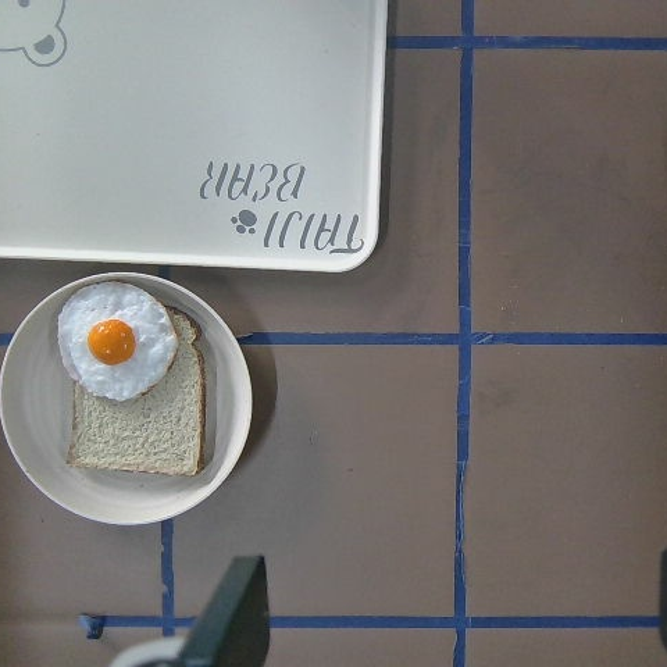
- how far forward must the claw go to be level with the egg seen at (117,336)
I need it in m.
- I'd say 0.333 m.
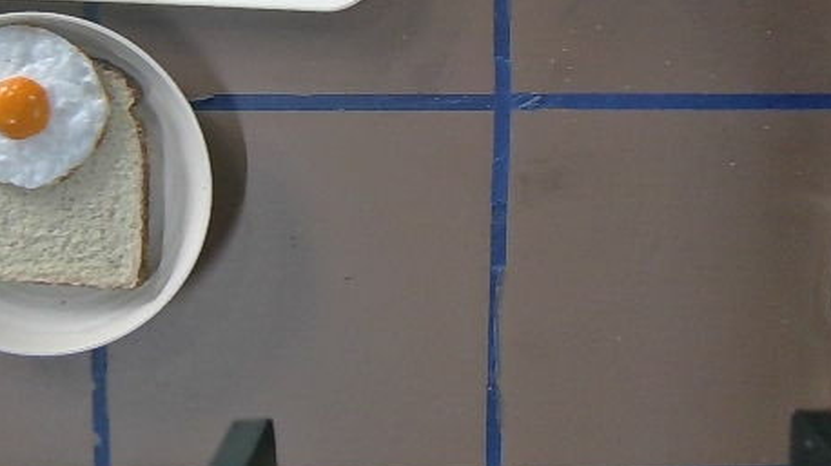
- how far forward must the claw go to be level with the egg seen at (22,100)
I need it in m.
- I'd say 0.294 m.
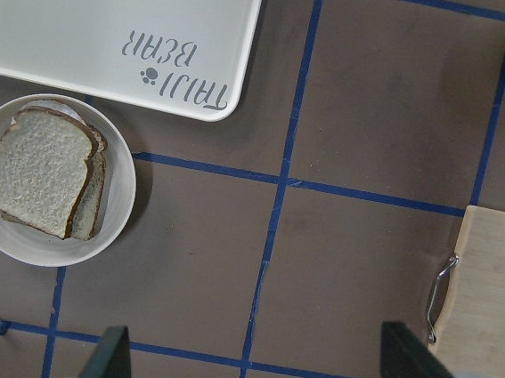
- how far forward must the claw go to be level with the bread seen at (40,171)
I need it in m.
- I'd say 0.300 m.
